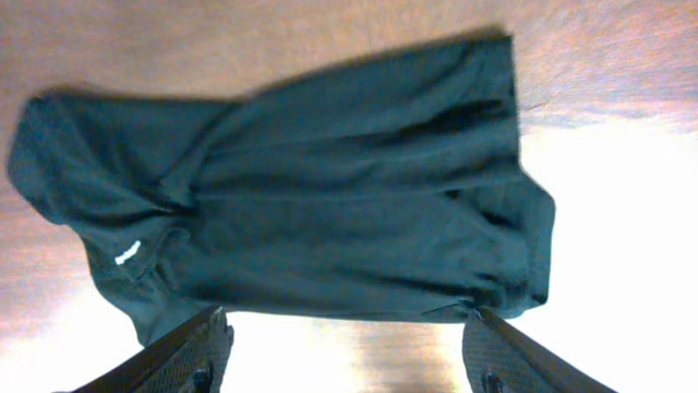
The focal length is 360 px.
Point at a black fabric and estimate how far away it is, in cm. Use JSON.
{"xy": [333, 200], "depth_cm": 37.7}
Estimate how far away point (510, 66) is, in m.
0.302
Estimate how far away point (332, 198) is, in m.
0.377
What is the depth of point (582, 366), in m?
0.370
